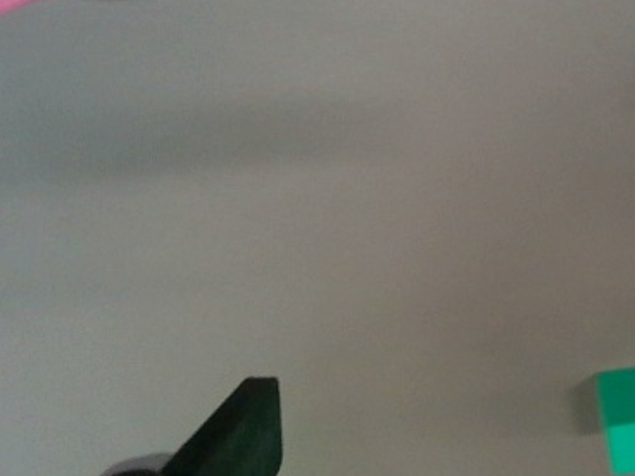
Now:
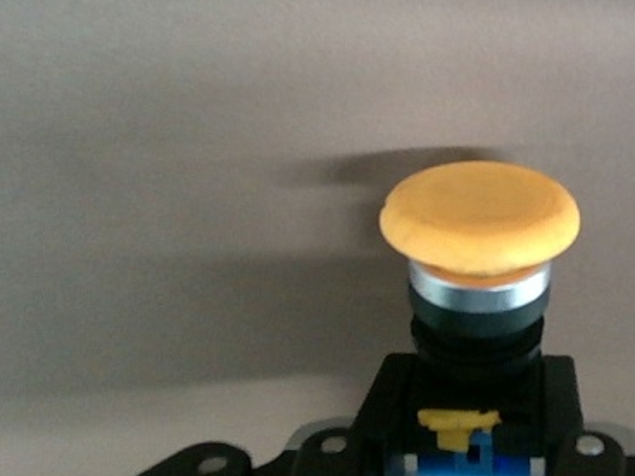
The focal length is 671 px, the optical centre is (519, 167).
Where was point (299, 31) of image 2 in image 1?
out of view
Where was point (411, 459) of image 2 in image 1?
out of view
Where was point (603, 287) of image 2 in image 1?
out of view
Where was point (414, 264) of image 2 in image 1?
out of view
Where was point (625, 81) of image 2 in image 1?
out of view
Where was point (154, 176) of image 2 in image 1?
out of view
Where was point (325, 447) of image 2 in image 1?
on the gripper
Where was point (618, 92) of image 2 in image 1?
out of view
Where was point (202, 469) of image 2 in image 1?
on the gripper
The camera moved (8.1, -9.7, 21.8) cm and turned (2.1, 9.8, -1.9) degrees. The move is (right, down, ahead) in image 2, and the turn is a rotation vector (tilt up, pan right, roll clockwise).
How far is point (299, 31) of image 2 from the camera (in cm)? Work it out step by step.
Same point in image 1: out of view, so can't triangulate
Depth by eye ≈ 13.5 cm
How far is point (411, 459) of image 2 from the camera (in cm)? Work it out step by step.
Same point in image 1: out of view, so can't triangulate
Depth by eye ≈ 14.3 cm
